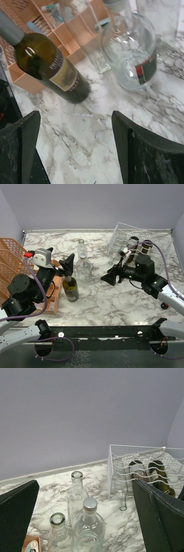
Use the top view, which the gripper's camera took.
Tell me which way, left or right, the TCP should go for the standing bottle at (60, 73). left
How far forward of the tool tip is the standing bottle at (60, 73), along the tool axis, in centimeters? 14
